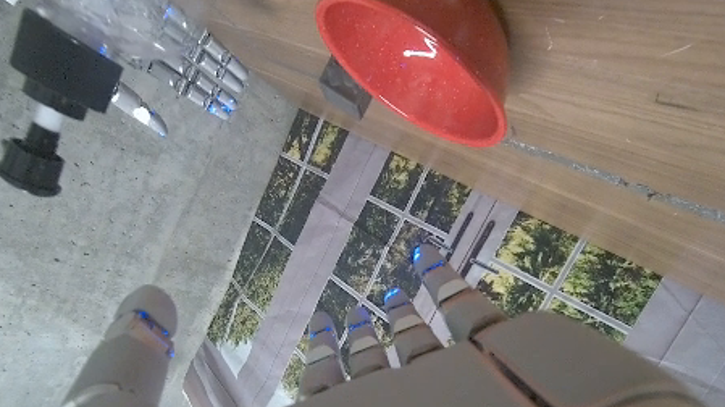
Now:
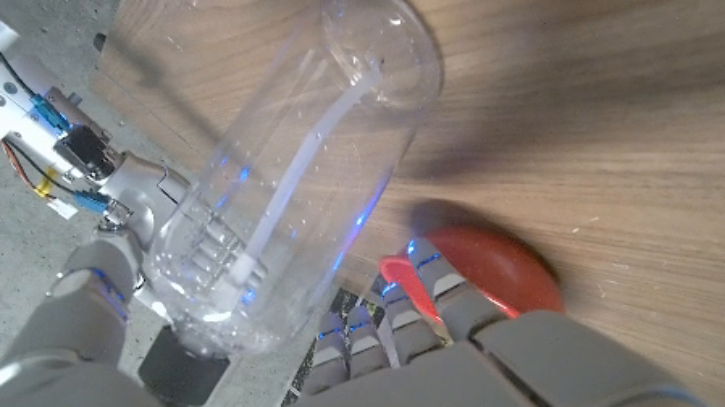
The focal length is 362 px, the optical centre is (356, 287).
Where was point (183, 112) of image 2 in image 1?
out of view
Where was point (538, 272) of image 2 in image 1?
[484, 11]
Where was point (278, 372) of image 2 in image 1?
[239, 202]
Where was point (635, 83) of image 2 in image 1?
out of view
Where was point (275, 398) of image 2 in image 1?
[239, 228]
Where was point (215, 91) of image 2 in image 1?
out of view
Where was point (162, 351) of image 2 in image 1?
[27, 34]
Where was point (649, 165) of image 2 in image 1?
out of view
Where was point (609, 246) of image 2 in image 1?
out of view
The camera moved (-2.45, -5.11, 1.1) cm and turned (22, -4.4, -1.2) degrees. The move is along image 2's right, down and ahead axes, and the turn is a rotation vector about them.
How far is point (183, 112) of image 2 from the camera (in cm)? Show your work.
Same point in image 1: out of view, so can't triangulate
Depth ≈ 45.9 cm
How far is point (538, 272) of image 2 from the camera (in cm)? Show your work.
Same point in image 1: (484, 11)
Lens distortion: small, but non-square pixels can throw off triangulation
Depth ≈ 24.5 cm
